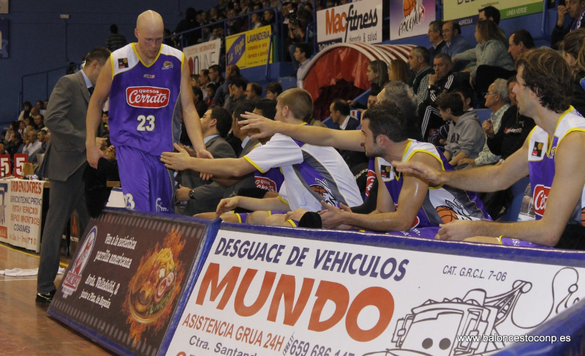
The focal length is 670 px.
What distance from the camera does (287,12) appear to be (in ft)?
48.6

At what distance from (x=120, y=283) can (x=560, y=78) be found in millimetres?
3012

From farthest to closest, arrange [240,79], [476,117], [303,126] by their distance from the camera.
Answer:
[240,79] → [476,117] → [303,126]

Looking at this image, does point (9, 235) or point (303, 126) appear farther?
point (9, 235)

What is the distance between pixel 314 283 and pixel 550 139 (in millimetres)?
1422

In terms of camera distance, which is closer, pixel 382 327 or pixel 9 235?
pixel 382 327

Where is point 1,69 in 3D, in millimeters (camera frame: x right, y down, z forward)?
(-10889, -4044, 24859)

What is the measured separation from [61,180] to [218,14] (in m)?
14.2

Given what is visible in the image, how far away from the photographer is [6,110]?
24953 mm

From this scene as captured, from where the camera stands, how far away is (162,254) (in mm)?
4160

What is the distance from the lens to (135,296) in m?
4.24

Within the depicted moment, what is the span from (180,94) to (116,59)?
564 millimetres

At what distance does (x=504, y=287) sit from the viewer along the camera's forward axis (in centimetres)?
230

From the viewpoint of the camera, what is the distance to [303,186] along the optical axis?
5.17m

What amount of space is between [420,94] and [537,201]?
19.0ft

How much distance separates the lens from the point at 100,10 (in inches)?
1009

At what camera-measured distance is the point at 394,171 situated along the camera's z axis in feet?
14.8

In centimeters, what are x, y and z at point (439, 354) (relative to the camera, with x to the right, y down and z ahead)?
(52, 62, 236)

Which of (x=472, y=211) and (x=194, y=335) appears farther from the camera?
(x=472, y=211)

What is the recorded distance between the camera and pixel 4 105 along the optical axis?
81.6 feet

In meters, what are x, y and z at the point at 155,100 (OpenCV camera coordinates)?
(-1.08, -0.61, 5.22)

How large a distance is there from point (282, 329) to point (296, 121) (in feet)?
8.45

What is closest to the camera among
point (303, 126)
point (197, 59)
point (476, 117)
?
point (303, 126)
